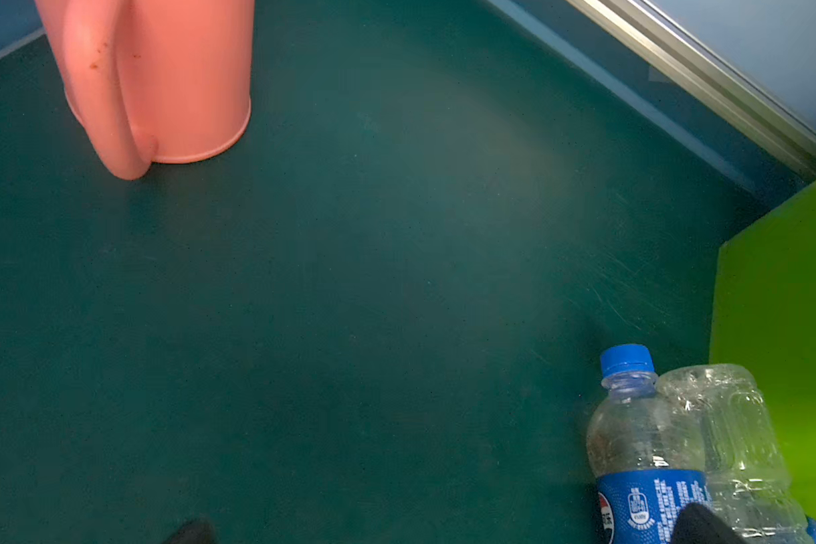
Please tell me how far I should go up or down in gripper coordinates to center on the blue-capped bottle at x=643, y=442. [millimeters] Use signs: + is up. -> -101
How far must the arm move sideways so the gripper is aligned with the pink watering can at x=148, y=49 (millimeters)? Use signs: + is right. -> -121
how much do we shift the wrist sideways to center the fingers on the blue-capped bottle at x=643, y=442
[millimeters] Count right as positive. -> 114
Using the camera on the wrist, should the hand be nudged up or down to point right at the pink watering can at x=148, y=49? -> up
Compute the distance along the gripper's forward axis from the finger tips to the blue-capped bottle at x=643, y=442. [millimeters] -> 115
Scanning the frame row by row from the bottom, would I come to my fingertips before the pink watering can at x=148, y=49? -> yes
